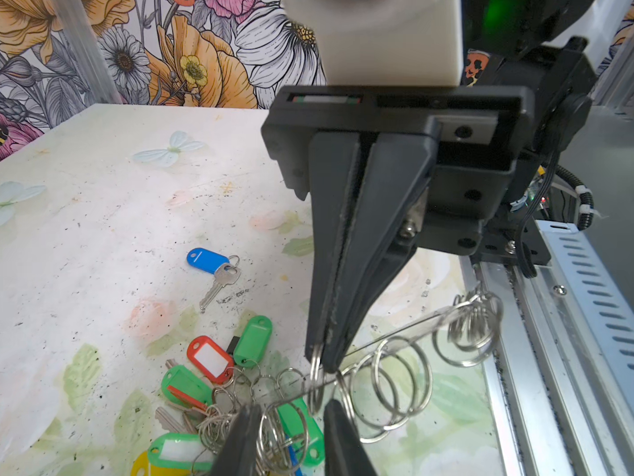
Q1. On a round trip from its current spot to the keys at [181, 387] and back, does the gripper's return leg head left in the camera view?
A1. no

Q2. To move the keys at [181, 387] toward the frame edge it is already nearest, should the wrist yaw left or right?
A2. right

